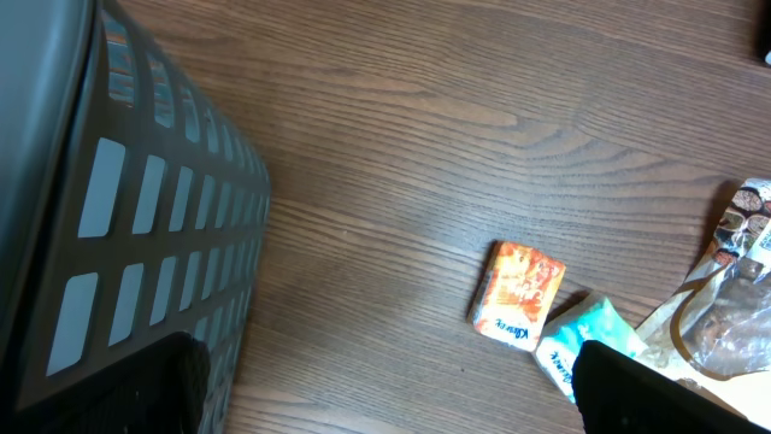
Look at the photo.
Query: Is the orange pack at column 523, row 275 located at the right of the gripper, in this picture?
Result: yes
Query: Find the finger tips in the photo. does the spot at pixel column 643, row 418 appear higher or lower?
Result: lower
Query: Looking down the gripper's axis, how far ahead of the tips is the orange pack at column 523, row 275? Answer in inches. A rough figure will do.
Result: 7 inches
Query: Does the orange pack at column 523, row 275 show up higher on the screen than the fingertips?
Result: yes
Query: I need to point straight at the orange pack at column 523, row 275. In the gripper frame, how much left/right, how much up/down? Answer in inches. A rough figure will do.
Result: 4 inches to the right, 4 inches down
